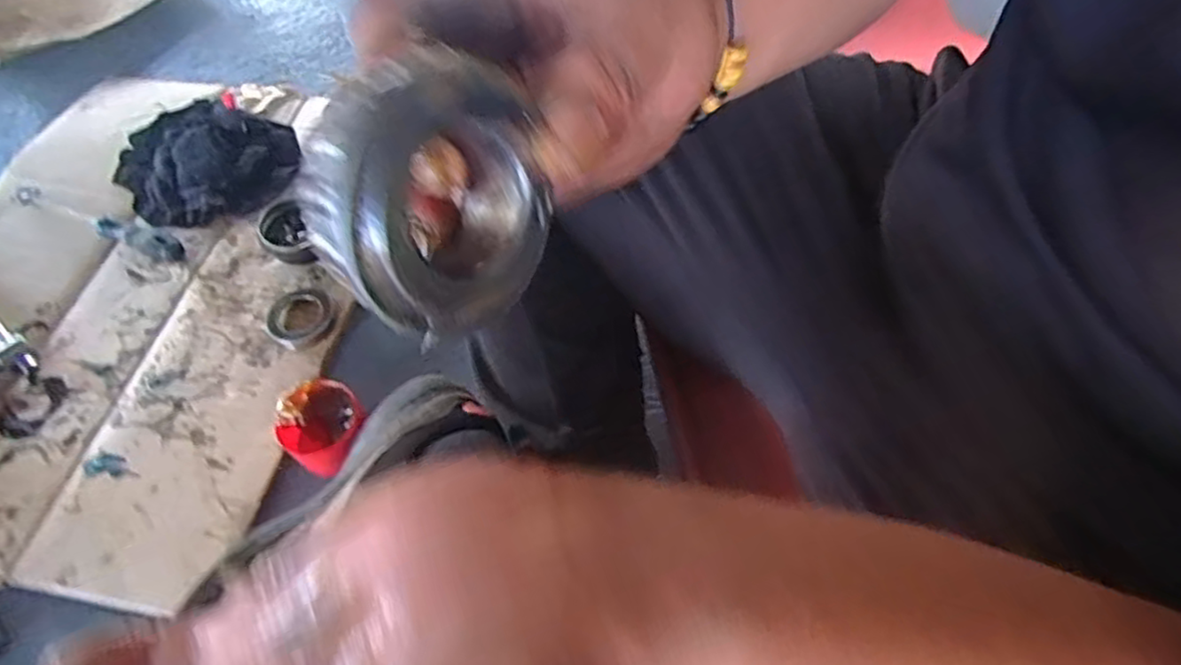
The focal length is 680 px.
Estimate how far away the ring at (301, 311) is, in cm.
63.0
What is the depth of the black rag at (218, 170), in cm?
74.0
